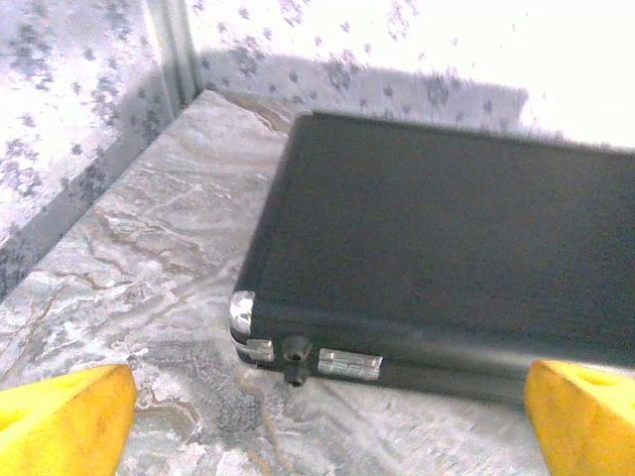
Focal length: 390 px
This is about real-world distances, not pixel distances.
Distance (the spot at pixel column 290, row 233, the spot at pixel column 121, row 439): 15 cm
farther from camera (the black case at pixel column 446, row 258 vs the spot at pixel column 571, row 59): the spot at pixel column 571, row 59
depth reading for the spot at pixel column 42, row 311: 26 cm
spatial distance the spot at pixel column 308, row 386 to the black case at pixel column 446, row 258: 11 cm
